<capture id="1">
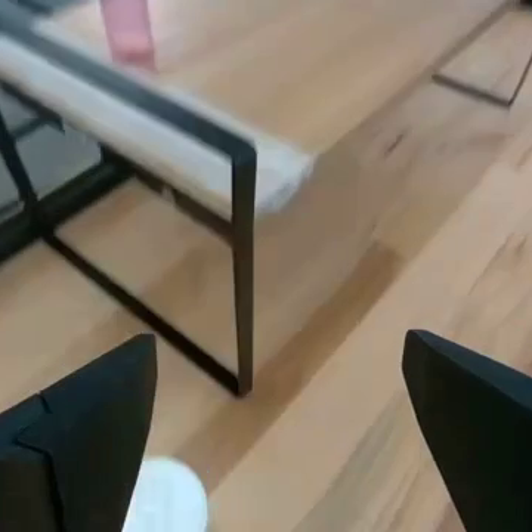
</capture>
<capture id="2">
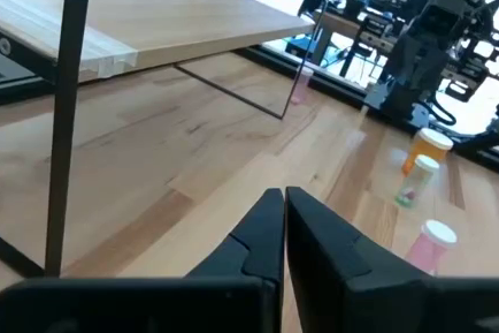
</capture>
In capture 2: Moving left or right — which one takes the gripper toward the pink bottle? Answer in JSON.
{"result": "right"}
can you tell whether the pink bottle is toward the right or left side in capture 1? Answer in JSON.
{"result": "left"}
